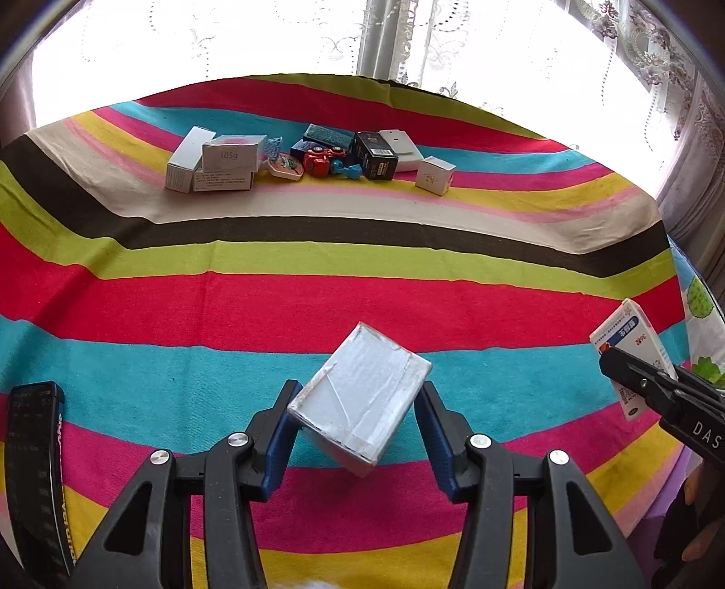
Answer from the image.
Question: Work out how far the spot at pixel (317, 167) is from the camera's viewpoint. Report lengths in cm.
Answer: Roughly 31.8 centimetres.

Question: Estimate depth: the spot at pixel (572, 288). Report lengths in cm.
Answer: Roughly 24.8 centimetres.

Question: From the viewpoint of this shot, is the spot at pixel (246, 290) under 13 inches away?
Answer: Yes.

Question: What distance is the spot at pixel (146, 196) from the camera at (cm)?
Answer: Roughly 23.6 centimetres.

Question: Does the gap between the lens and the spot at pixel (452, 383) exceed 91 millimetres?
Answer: Yes.

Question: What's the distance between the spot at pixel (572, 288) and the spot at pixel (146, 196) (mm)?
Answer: Roughly 502 millimetres.

